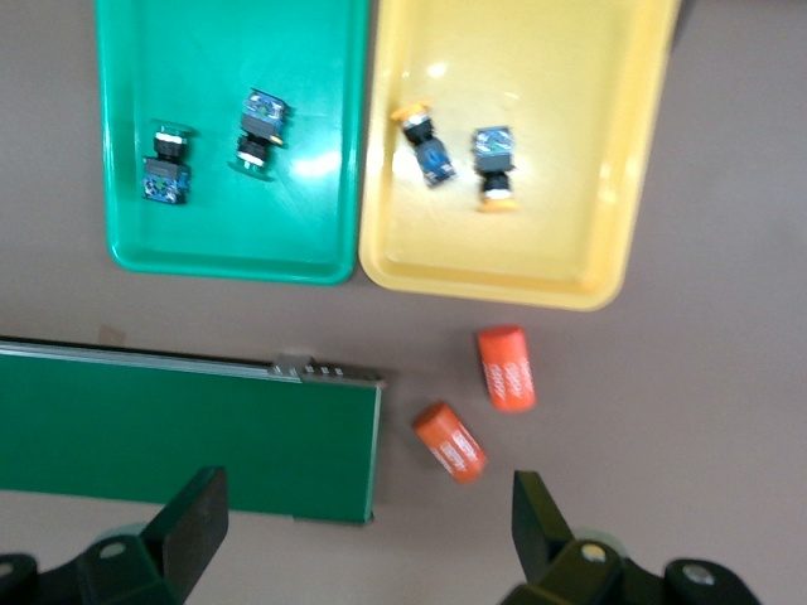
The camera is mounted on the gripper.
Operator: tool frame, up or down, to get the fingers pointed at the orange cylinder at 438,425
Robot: down
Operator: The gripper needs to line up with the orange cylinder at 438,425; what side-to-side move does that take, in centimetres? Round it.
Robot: right: 5 centimetres
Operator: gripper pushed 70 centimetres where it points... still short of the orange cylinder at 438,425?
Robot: no
